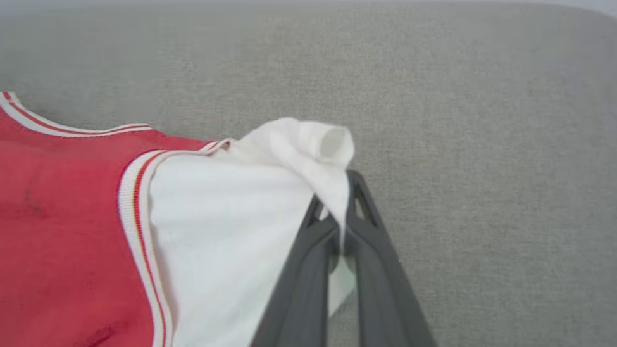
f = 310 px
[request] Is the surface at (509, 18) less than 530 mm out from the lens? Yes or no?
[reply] Yes.
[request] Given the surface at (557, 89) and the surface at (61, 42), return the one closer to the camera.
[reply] Should be the surface at (557, 89).
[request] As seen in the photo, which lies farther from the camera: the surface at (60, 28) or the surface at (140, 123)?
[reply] The farther one is the surface at (60, 28).
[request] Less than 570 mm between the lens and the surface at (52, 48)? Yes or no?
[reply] Yes.
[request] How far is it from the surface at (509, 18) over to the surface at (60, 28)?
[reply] It's about 524 mm.
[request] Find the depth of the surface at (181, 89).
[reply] About 293 mm from the camera.
